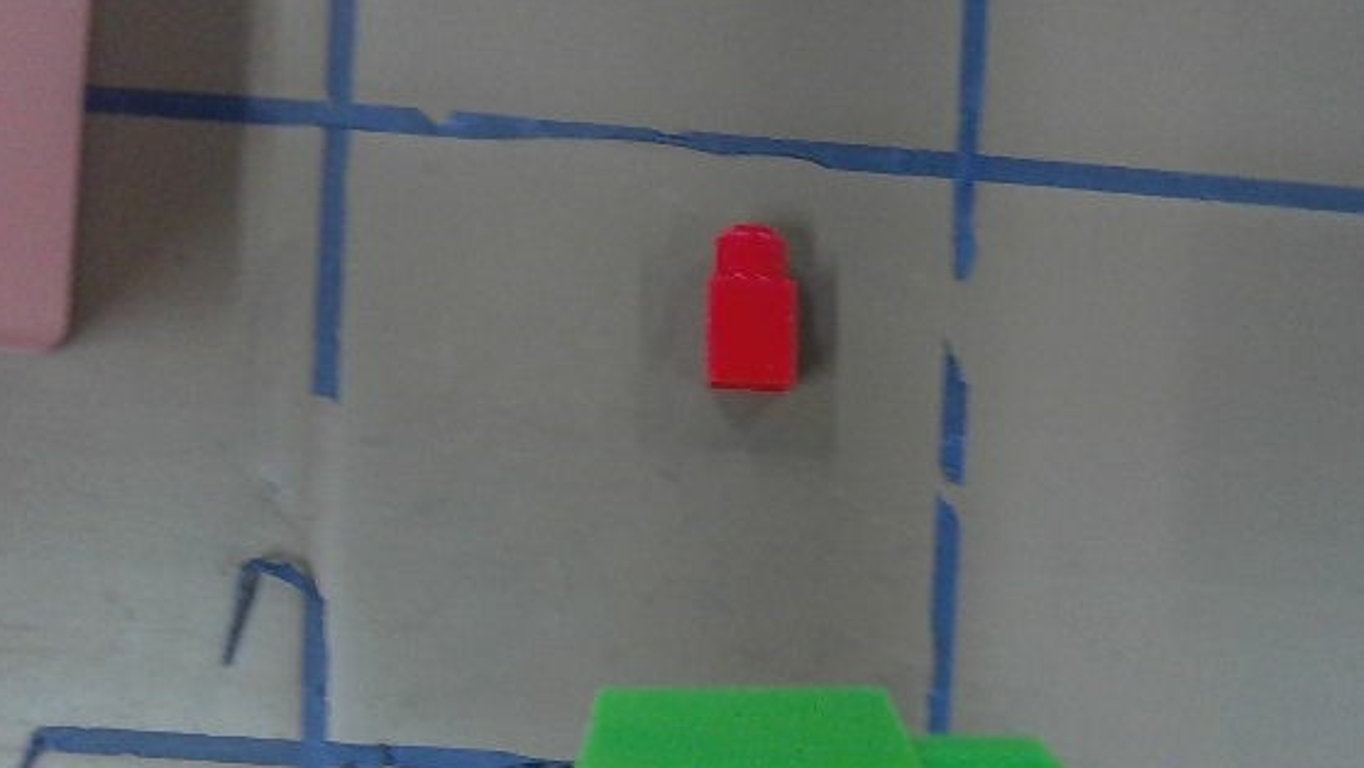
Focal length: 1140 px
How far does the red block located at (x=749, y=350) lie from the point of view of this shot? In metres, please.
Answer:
0.400
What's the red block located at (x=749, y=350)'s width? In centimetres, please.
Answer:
3.0
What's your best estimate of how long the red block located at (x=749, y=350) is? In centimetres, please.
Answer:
6.0
